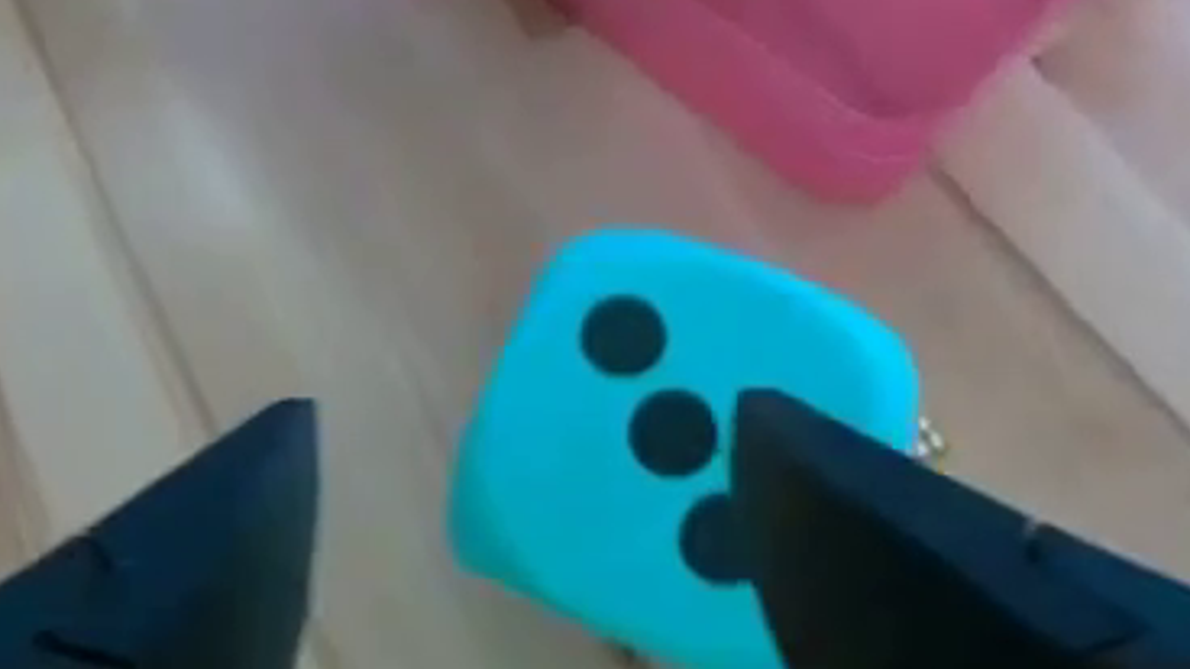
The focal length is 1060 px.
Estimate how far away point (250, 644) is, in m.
0.08
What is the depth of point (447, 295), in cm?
30.8
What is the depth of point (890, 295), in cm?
28.1
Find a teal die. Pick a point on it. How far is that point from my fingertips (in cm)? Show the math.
Where the fingertips would meet: at (546, 452), depth ≈ 10.9 cm
Teal die: at (690, 457), depth ≈ 20.1 cm
Forward = object depth − fingertip depth = 20.1 − 10.9 = 9.2 cm
Right of the fingertips ≈ 3.6 cm
Down from the fingertips ≈ 1.7 cm
Distance = √(forward² + right² + down²) = √(9.2² + 3.6² + 1.7²) = 10.0 cm
